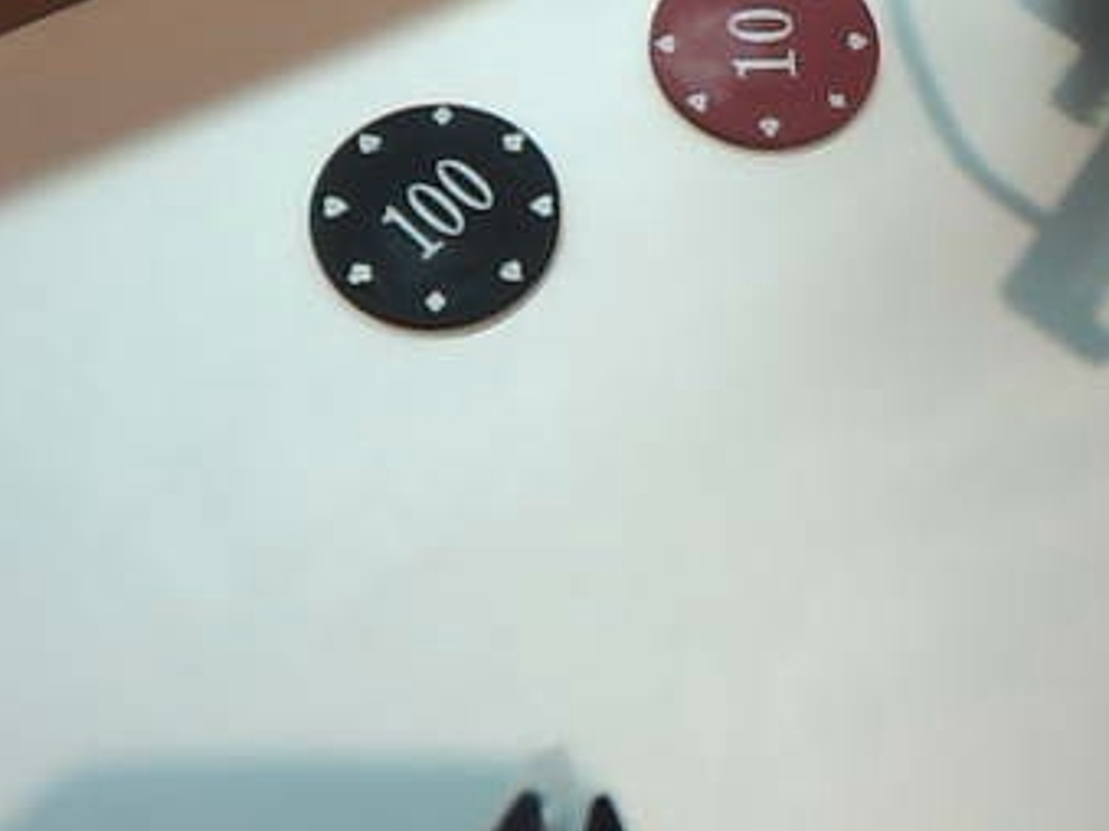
Prompt: More than 8 cm wide: is that true of the black chip at pixel (430,217)? Yes or no?
Response: No.

